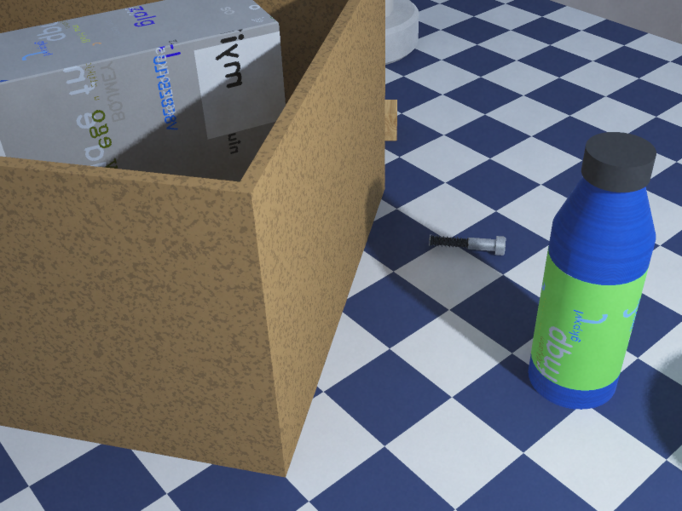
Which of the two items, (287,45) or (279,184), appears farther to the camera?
(287,45)

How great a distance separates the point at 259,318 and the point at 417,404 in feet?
0.447

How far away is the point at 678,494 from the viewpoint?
385mm

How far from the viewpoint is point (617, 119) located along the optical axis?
0.665 m

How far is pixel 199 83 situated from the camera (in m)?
0.437

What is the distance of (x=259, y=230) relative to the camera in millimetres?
309

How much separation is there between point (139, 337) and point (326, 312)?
0.121 meters

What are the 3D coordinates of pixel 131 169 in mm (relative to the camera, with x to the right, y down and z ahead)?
(-116, -48, 447)

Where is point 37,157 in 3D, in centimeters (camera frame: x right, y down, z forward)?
(-15.8, -5.1, 41.9)

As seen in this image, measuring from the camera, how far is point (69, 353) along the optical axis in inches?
14.89

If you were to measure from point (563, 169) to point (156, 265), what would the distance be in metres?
0.378

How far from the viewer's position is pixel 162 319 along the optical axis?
0.348m

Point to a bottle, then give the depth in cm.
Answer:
(594, 274), 37.1 cm

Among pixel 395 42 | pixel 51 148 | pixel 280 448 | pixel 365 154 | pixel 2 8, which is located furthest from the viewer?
pixel 395 42

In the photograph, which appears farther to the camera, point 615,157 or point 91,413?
point 91,413

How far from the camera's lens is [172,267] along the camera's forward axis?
1.073 ft

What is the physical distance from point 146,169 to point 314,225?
0.116 metres

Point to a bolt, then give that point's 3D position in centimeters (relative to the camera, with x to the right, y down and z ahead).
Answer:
[471,243], at (8.6, -0.8, 52.8)

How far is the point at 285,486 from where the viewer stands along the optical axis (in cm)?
39.6
